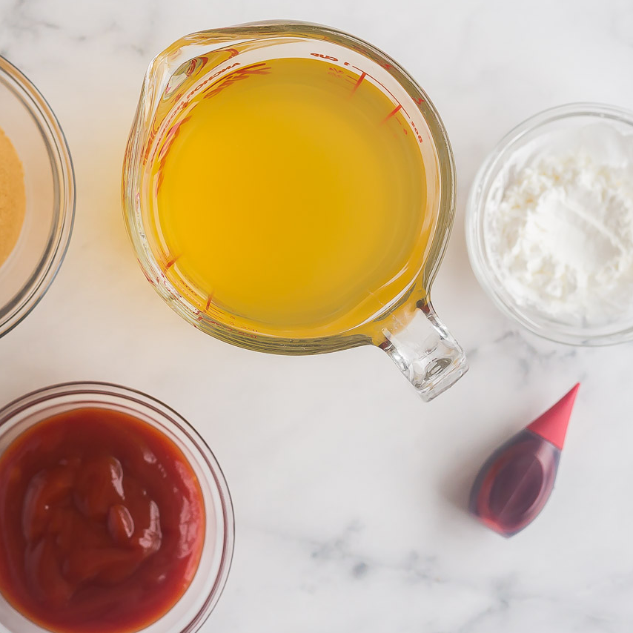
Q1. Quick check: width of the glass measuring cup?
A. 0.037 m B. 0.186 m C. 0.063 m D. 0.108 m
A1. D

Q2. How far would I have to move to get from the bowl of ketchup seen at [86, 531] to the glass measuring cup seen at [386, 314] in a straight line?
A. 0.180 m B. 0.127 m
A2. B

